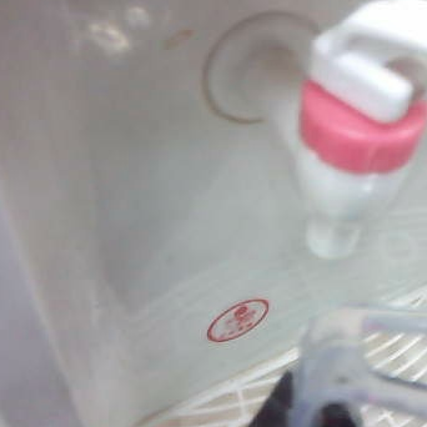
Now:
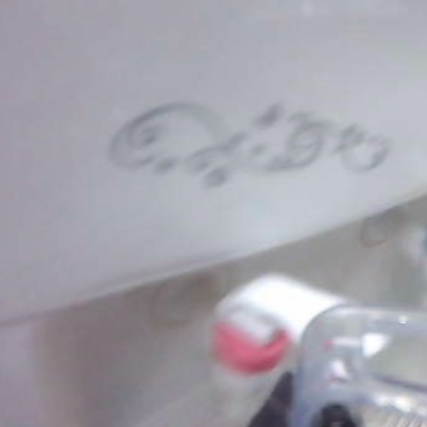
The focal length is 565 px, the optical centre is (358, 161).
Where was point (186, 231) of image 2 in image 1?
out of view
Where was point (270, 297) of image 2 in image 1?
[418, 13]
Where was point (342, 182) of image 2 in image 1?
out of view
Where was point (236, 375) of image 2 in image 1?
[339, 172]
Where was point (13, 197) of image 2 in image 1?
out of view
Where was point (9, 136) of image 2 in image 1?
out of view
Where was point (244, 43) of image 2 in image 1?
out of view
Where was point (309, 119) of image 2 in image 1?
out of view
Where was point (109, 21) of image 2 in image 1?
out of view
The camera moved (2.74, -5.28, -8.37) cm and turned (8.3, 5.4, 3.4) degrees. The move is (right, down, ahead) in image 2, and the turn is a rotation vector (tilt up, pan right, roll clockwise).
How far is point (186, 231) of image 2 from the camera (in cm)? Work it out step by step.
In image 1: out of view, so can't triangulate
Depth: about 15.0 cm
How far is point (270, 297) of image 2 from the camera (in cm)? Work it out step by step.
In image 1: (418, 13)
Lens distortion: small
With the camera's turn undone = (418, 13) rotated by (-8.3, -5.4, -3.4) degrees = (357, 97)
Disparity in y = 97 - 297 = -200 px
Pixels from centre = 97 - 161 = -64 px
Depth = (focal length * move down - pixels from centre * move ahead) / disparity = (565 * (-5.28) - (-64) * (-8.37)) / (-200) = (-2983.2 - 535.68) / (-200) = -3518.88 / (-200) = 17.6 cm
